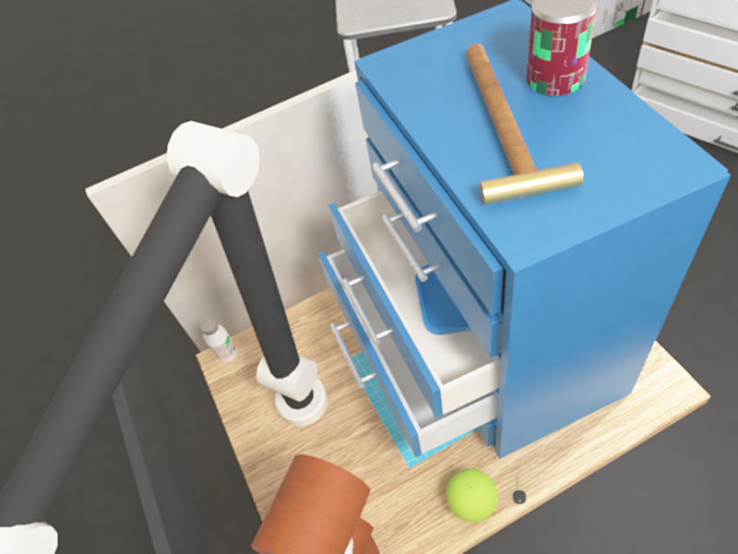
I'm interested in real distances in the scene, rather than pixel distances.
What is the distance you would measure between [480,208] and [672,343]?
4.661 feet

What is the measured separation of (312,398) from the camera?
115.9 centimetres

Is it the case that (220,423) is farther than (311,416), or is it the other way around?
(220,423)

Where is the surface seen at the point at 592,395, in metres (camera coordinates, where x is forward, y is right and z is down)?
(1.037, 0.375, 0.199)

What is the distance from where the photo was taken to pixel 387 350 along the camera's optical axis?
109.8 centimetres

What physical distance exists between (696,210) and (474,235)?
0.26m

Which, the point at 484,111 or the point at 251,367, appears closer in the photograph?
the point at 484,111

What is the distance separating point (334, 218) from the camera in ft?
3.46

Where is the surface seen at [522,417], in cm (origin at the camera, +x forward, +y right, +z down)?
(97.6, 24.3, 22.2)

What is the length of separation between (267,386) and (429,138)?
0.54 m

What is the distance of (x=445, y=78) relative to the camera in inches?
33.49

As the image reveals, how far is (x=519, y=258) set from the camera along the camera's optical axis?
0.65m

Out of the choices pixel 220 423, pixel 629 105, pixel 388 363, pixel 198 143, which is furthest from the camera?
pixel 220 423

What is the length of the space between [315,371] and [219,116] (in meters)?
2.03

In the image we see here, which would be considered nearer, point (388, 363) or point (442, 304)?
point (442, 304)

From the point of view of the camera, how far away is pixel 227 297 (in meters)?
1.40

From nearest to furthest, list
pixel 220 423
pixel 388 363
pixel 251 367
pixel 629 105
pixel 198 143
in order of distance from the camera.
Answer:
pixel 198 143 < pixel 629 105 < pixel 388 363 < pixel 251 367 < pixel 220 423

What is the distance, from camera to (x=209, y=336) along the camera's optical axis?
120.9 cm

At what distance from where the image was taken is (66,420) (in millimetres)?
679

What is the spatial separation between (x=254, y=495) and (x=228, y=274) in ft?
1.57

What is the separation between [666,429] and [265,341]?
1.27 m

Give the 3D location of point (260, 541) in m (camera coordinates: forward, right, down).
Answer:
(0.694, -0.122, 0.297)

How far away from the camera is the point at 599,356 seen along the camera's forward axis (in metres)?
0.92
